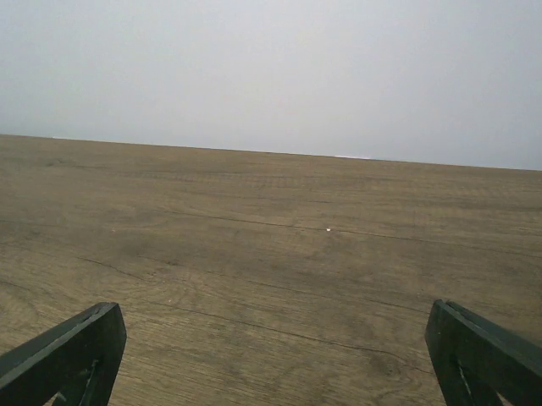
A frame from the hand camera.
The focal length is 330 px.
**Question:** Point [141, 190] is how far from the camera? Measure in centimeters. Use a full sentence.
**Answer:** From the viewpoint of this photo, point [141, 190] is 41 centimeters away.

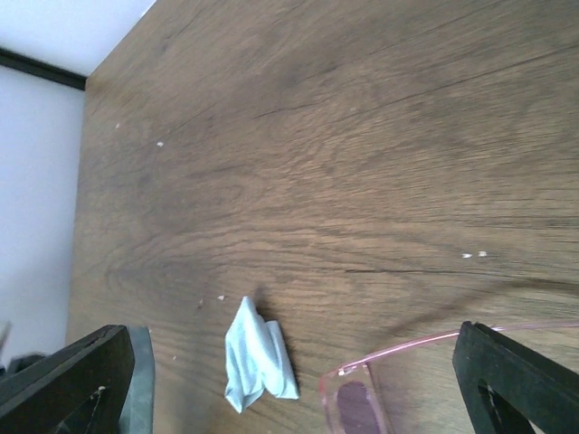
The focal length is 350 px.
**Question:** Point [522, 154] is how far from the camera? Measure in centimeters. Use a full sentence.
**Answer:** From the viewpoint of this photo, point [522, 154] is 18 centimeters away.

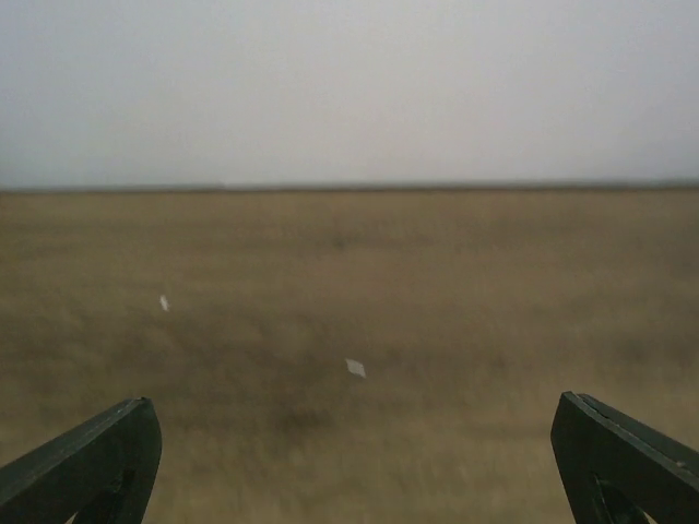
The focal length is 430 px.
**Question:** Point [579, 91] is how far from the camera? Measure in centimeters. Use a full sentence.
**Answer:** From the viewpoint of this photo, point [579, 91] is 47 centimeters away.

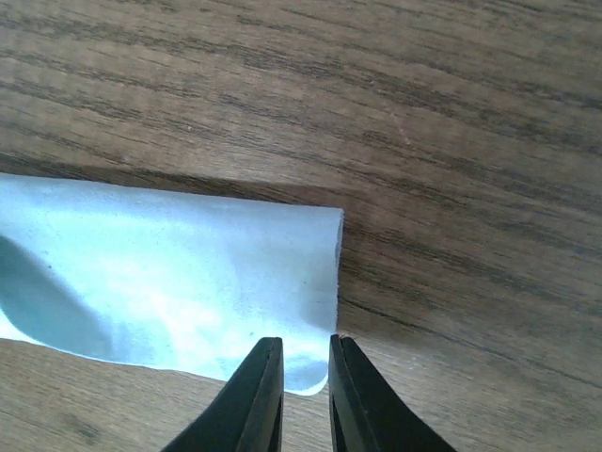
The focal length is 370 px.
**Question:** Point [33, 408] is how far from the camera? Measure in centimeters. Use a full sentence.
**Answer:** From the viewpoint of this photo, point [33, 408] is 15 centimeters away.

